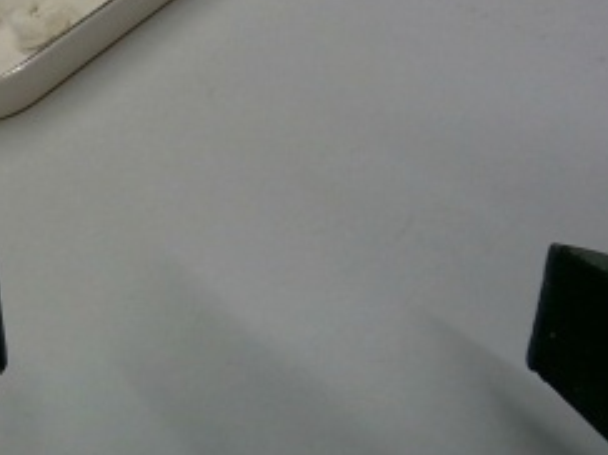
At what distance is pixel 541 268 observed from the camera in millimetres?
130

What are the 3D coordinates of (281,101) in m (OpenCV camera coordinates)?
(-0.007, -0.038, 0.166)

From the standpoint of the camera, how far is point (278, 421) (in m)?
0.111

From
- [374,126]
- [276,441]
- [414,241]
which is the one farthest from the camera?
[374,126]

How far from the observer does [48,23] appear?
183mm

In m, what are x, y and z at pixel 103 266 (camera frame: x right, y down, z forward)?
(-0.052, 0.010, 0.135)

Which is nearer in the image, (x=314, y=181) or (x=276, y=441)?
(x=276, y=441)

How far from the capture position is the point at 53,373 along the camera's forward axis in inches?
4.64

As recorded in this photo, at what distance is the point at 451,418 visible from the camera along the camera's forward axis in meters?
0.111

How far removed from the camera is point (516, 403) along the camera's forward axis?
4.43 inches

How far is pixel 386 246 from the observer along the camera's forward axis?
0.135 metres

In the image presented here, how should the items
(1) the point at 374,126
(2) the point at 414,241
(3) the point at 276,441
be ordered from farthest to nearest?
(1) the point at 374,126
(2) the point at 414,241
(3) the point at 276,441

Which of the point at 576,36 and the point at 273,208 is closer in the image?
the point at 273,208

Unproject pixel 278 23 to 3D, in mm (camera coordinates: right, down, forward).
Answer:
(-9, -71, 189)

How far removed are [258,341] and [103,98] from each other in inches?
4.06

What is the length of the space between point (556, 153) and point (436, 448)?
0.083 m

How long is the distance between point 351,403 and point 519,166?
76mm

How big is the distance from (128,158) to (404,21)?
10.1 centimetres

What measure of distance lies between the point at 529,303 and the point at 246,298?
0.200 feet

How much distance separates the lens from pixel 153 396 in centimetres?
11.4

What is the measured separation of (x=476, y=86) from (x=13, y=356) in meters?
0.144

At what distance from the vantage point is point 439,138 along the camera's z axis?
0.506ft
